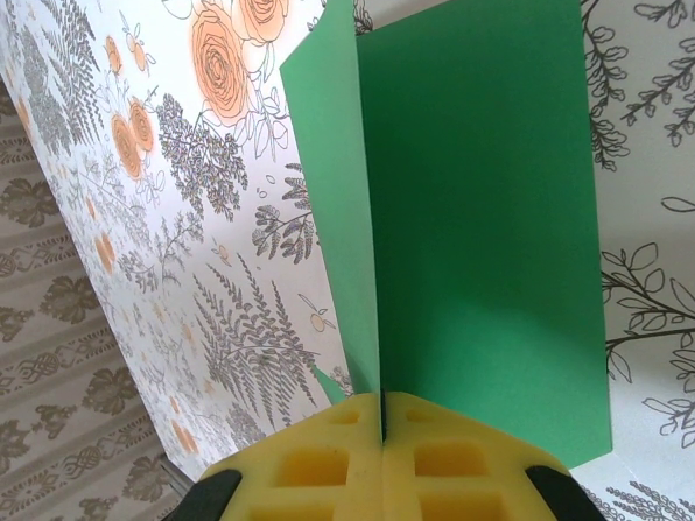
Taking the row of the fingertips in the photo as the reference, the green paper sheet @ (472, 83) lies above it.
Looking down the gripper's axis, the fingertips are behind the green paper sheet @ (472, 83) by 28 millimeters.
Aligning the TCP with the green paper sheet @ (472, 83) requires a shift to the right.
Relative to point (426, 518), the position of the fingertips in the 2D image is higher.
